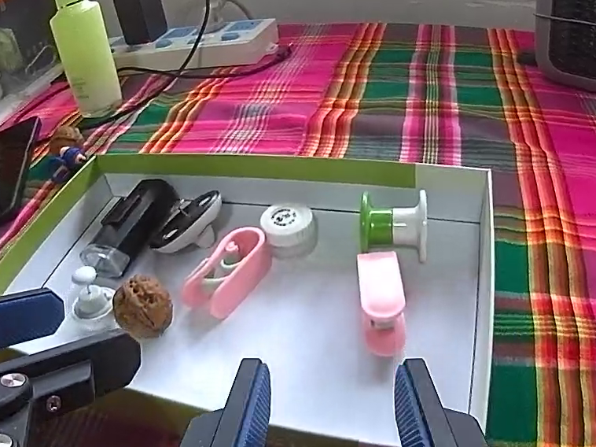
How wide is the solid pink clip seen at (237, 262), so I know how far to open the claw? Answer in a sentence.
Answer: A grasp on the solid pink clip seen at (237, 262) requires a jaw opening of about 2.6 centimeters.
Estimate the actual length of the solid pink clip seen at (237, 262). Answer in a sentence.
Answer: Lengthwise, the solid pink clip seen at (237, 262) comes in at around 4.8 centimeters.
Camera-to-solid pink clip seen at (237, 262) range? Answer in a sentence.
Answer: Looking through the camera, the solid pink clip seen at (237, 262) is about 23.4 centimeters away.
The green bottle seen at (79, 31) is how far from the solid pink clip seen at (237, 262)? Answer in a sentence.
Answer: The green bottle seen at (79, 31) lies at a distance from the solid pink clip seen at (237, 262) of about 29.4 centimeters.
